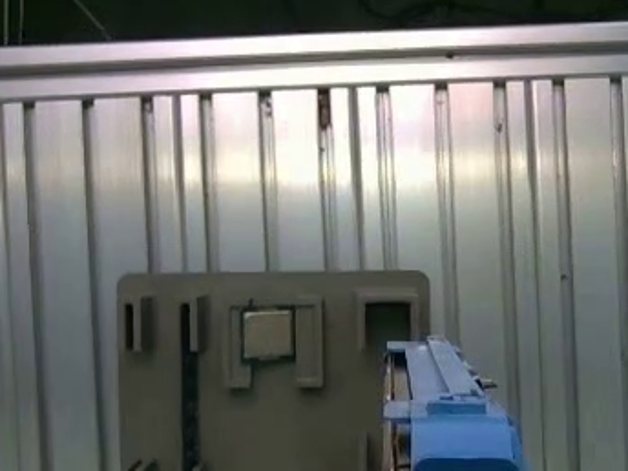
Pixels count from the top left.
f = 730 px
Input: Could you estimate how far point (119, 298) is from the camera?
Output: approx. 47.7 centimetres
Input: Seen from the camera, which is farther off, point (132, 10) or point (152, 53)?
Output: point (132, 10)
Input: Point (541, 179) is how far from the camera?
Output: approx. 48.2 centimetres
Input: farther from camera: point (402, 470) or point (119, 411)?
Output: point (119, 411)
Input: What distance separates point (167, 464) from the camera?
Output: approx. 49.3 centimetres
